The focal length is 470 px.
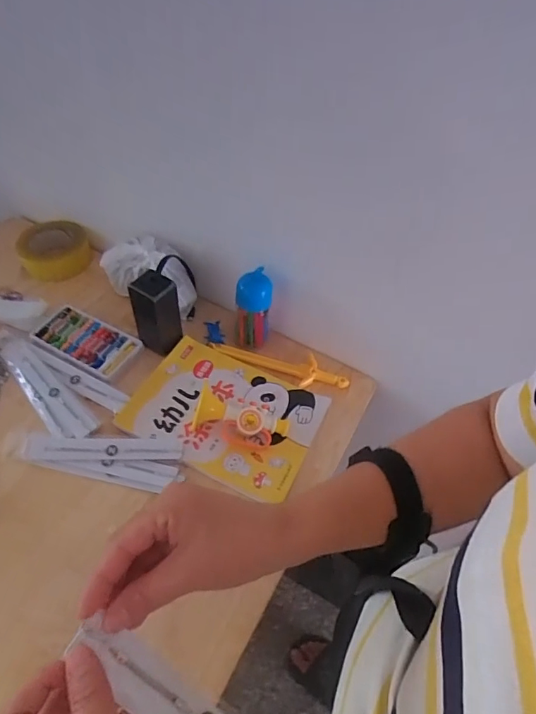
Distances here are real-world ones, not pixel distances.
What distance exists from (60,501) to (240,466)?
0.754 feet

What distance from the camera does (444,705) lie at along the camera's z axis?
0.720ft

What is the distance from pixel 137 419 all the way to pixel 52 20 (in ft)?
1.59

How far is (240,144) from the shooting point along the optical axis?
590mm

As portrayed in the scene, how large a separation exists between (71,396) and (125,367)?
0.277 ft

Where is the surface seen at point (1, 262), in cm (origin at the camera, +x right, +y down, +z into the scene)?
(-50.2, -17.8, 87.4)

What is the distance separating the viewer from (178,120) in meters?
0.59

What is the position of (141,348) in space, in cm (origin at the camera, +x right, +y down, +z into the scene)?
(-19.8, -1.4, 72.8)

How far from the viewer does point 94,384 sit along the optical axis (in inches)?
26.90

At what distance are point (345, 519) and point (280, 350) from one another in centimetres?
43.9

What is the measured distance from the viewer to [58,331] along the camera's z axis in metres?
0.74

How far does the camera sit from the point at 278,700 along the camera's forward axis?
1021 millimetres

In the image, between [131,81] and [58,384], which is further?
[58,384]

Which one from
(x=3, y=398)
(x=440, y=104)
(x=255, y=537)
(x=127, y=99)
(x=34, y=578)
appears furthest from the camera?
(x=3, y=398)

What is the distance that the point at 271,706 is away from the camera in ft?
3.33

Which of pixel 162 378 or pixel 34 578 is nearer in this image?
pixel 34 578

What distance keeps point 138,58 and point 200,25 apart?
0.14 m

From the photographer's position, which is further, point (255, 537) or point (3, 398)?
point (3, 398)

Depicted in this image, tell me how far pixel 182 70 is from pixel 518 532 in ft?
1.70

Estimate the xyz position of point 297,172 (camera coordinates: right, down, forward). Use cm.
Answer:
(3.9, -24.0, 60.5)

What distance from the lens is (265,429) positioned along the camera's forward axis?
63.4 centimetres

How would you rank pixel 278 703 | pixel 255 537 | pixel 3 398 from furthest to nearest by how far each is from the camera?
pixel 278 703
pixel 3 398
pixel 255 537

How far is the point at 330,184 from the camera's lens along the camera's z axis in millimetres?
585
